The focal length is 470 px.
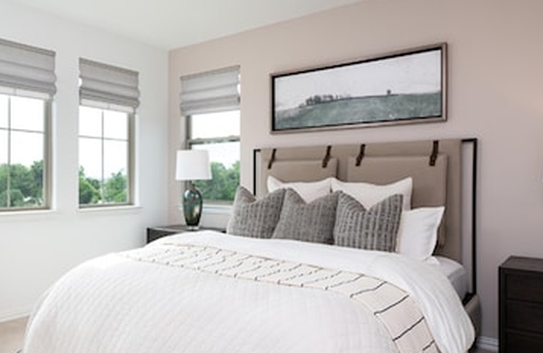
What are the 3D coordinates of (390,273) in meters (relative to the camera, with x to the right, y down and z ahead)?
(0.57, 0.47, 2.30)

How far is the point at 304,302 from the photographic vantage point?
188cm

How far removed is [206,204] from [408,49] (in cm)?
251

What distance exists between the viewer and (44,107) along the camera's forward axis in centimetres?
414

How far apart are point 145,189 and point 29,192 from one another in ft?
4.07

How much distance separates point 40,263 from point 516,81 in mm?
3988

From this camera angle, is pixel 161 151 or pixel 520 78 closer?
pixel 520 78

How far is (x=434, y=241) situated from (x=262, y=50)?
244 centimetres

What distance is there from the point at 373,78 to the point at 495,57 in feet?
2.85

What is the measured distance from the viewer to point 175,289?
2.15 meters

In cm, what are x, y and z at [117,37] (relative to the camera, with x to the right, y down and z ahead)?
(-155, -139, 467)

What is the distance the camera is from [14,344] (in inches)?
124

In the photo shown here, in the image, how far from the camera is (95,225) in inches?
175

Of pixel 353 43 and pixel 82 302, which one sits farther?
pixel 353 43

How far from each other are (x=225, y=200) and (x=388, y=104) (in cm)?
195

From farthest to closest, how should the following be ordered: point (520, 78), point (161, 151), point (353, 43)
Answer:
point (161, 151), point (353, 43), point (520, 78)

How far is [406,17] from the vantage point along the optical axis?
3730 mm

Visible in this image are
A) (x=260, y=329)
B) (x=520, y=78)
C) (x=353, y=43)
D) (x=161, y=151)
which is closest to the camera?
(x=260, y=329)

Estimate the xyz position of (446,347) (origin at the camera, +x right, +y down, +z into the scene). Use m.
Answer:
(0.78, 0.77, 2.15)

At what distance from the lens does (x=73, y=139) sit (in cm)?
425

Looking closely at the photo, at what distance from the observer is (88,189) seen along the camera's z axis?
4.48 metres

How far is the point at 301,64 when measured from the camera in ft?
14.0
